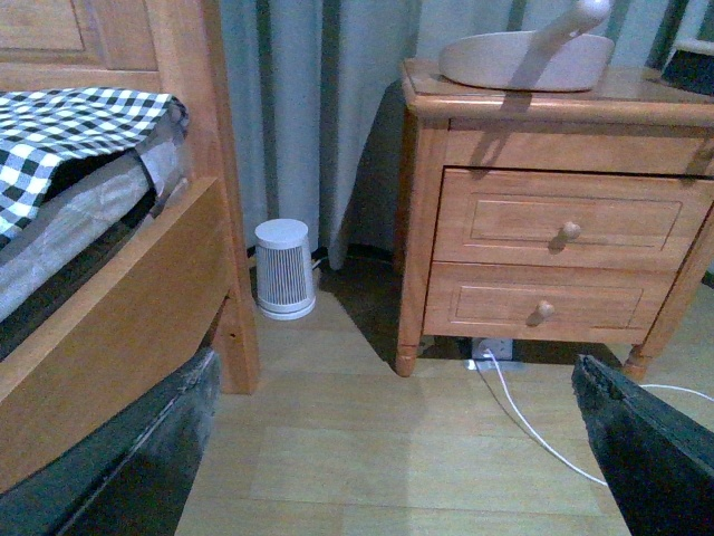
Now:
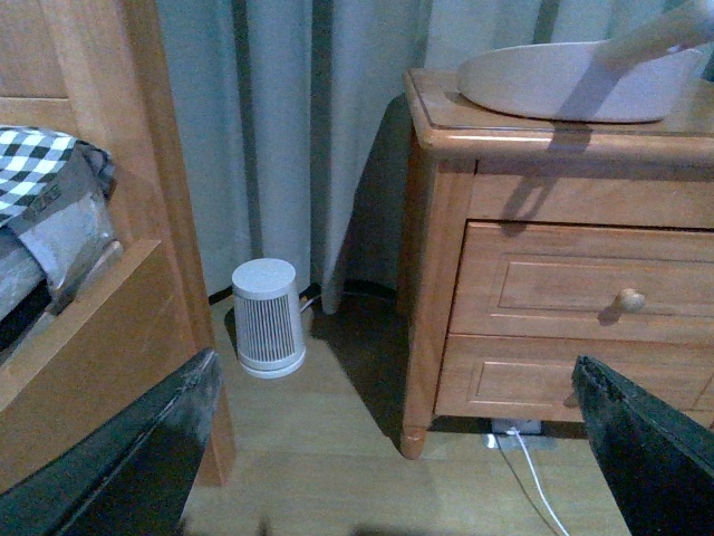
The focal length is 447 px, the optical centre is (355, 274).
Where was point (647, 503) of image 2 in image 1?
on the gripper
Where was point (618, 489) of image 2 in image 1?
on the gripper
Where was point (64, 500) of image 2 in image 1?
on the gripper
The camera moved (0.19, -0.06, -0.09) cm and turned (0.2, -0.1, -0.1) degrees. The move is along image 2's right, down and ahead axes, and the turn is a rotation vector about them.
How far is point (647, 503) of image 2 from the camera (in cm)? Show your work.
Match in image 1: it moves with the camera, so can't triangulate
Depth by eye ≈ 7.8 cm
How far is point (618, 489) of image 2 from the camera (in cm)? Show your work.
Match in image 1: it moves with the camera, so can't triangulate
Depth by eye ≈ 8.8 cm
